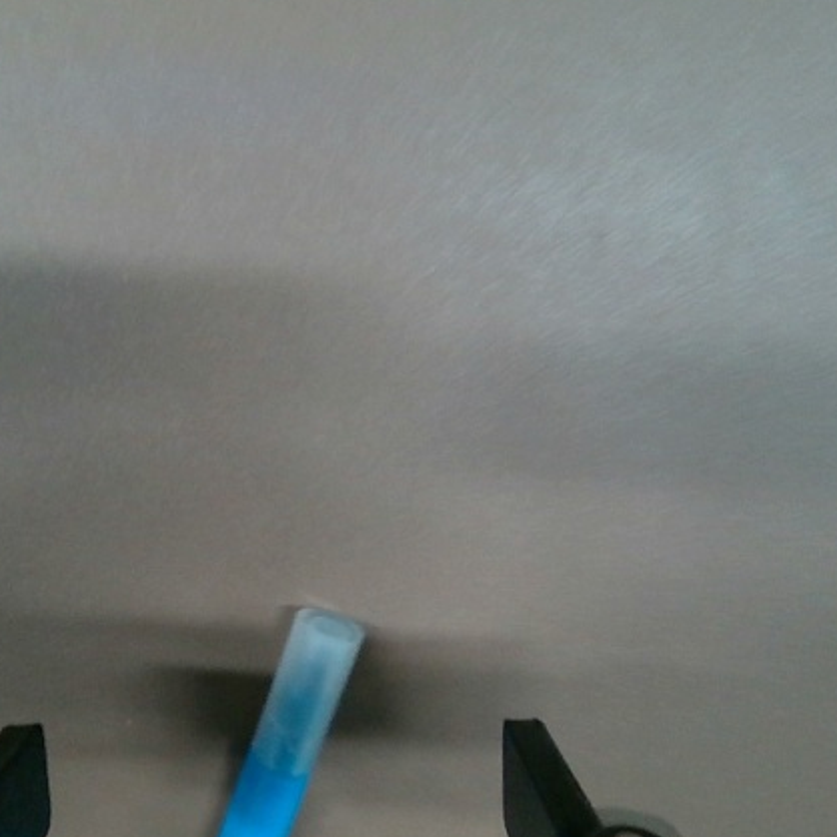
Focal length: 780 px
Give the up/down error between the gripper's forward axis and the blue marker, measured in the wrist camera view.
down 0.012 meters
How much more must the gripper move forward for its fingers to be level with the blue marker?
0.006 meters
